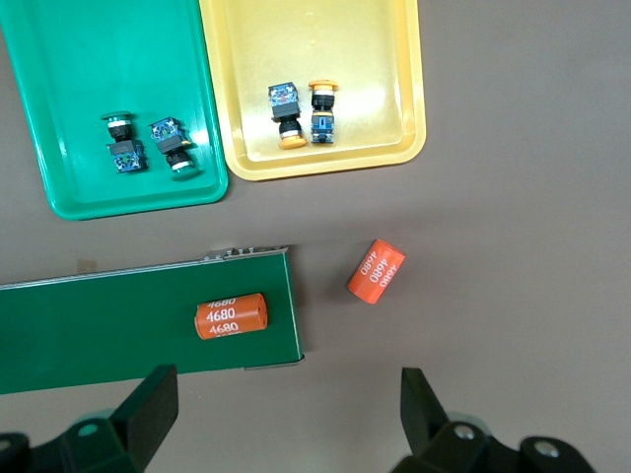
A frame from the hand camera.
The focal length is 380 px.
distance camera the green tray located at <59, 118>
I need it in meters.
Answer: 0.523 m.
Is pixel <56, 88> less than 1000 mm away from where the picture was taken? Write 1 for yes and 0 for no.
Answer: 1
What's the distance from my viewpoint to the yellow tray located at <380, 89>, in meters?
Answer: 0.508 m.
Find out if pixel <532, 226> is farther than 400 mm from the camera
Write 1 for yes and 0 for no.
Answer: 1
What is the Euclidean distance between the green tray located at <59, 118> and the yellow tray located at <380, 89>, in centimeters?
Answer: 44.2 cm.
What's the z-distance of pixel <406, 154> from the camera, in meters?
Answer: 0.500 m.
